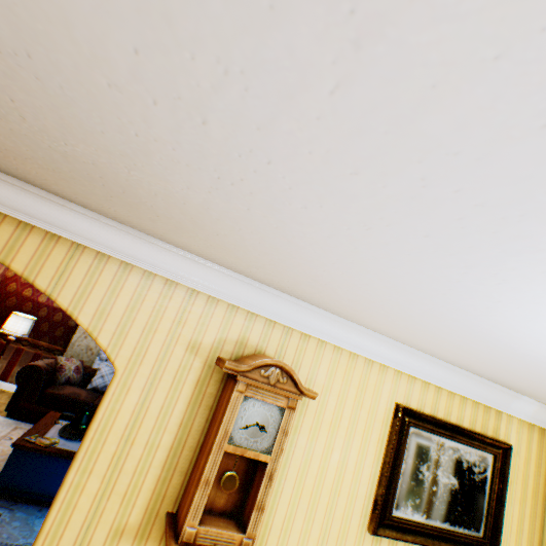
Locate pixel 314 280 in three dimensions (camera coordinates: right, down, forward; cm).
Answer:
(25, 4, 192)

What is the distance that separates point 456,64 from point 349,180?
40 cm

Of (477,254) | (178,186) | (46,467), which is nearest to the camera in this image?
(477,254)

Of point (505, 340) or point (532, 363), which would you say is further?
point (532, 363)

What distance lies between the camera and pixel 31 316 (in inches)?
316

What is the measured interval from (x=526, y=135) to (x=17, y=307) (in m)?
10.6

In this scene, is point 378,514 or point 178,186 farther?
point 378,514

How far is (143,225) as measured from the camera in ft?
6.94

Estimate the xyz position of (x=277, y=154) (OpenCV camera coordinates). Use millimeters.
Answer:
(13, -321, 878)

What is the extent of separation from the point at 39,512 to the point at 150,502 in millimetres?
3397

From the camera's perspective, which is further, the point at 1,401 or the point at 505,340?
the point at 1,401

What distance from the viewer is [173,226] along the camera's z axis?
190cm

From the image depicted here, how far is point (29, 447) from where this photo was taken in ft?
14.6

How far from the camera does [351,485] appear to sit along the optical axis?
8.74 feet

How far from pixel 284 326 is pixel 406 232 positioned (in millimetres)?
1764

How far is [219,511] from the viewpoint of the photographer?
7.25 feet

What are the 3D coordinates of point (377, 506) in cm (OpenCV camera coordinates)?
(84, 185, 264)

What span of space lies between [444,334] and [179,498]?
2.05 meters

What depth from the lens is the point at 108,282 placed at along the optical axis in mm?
2313

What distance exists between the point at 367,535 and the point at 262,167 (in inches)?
119

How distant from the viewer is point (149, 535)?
2202mm

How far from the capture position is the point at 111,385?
2245 millimetres

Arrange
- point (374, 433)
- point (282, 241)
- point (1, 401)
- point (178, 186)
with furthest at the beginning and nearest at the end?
point (1, 401), point (374, 433), point (282, 241), point (178, 186)
